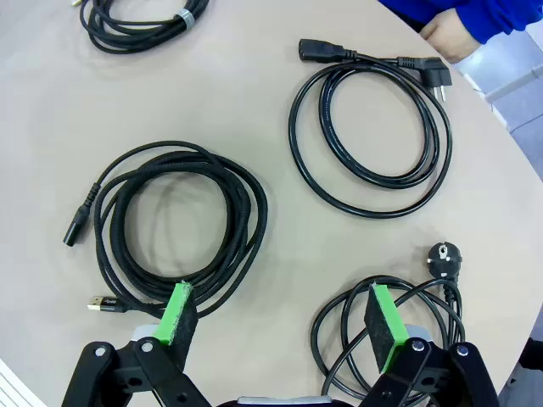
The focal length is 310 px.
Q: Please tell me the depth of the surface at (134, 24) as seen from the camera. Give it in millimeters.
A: about 239 mm
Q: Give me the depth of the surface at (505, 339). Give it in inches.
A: about 12 in
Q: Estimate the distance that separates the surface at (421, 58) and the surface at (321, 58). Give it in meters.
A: about 0.11 m
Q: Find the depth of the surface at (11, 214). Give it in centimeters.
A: about 22 cm
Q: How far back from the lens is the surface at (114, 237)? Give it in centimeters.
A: about 22 cm
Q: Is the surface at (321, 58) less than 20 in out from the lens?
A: yes
